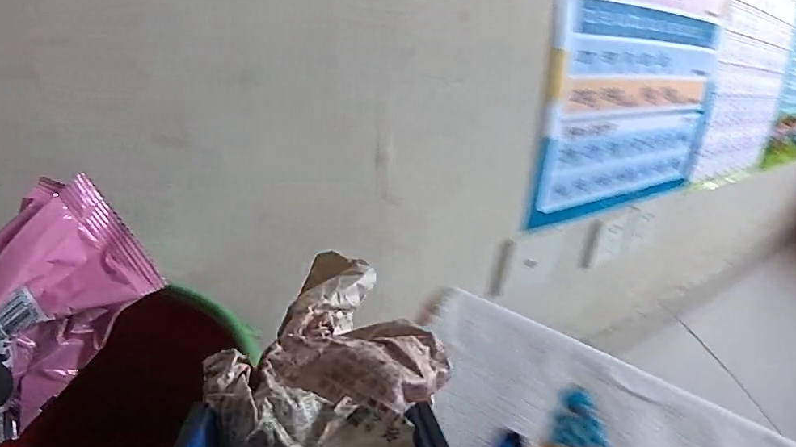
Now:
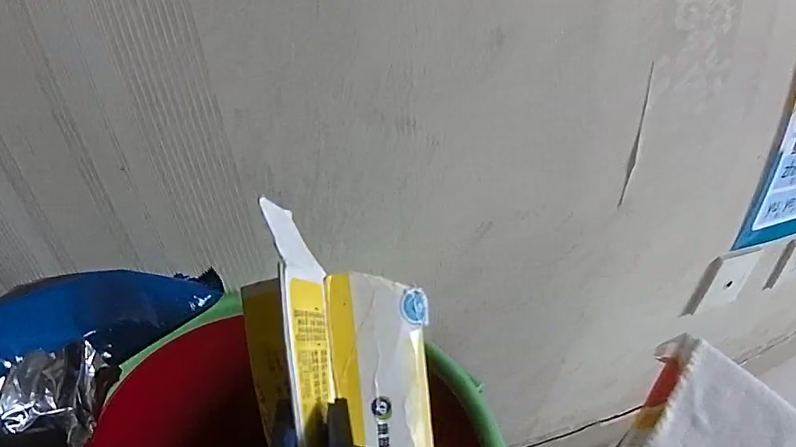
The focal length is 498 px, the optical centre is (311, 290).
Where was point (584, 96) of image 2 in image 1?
[325, 110]
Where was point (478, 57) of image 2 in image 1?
[232, 91]
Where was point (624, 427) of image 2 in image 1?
hidden
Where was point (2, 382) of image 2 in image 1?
moved
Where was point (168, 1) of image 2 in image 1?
[27, 69]
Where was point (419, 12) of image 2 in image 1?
[186, 65]
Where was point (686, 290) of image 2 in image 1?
[482, 270]
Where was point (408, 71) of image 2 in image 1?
[183, 106]
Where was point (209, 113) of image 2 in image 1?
[53, 143]
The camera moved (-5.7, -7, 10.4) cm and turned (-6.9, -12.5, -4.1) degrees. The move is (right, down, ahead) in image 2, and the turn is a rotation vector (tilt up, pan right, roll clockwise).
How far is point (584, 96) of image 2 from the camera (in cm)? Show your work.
Same point in image 1: (325, 110)
Lens distortion: too large to triangulate
Estimated depth ~ 24.3 cm
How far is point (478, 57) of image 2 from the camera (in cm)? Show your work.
Same point in image 1: (232, 91)
Lens distortion: too large to triangulate
Estimated depth ~ 22.2 cm
